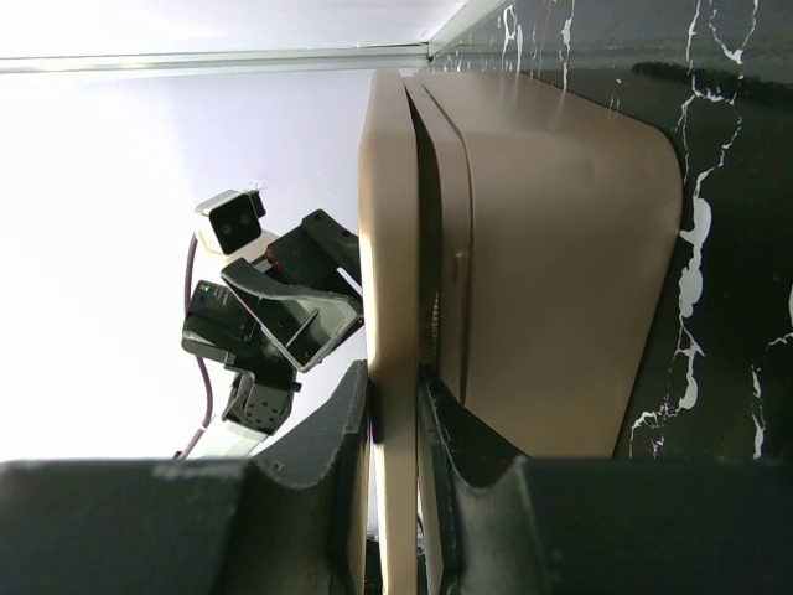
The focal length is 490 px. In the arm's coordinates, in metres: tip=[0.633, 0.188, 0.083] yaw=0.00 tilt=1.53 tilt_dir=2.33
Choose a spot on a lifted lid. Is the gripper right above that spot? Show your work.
Lifted lid: at (387, 222)
Spot straight below the gripper: (622, 360)
Error right in the image ~ 0.043 m (measured in the arm's xy plane; from this camera angle, the point appears left of the landing spot)
Error up in the image ~ 0.040 m
Image right, in the arm's axes = (cos(yaw), sin(yaw)) = (cos(0.00), sin(0.00)) = (1.000, 0.000)
Image up, in the arm's axes = (-sin(yaw), cos(yaw)) = (0.000, 1.000)
Move = error right * image right + error up * image up = 0.043 * (1.000, 0.000) + 0.040 * (0.000, 1.000) = (0.043, 0.040) m
New position = tip + move = (0.633, 0.188) + (0.043, 0.040) = (0.676, 0.228) m
Distance to move = sqrt(0.043**2 + 0.040**2) = 0.059 m
Lined up (within 0.02 m)? 0.059 >= 0.02, so no
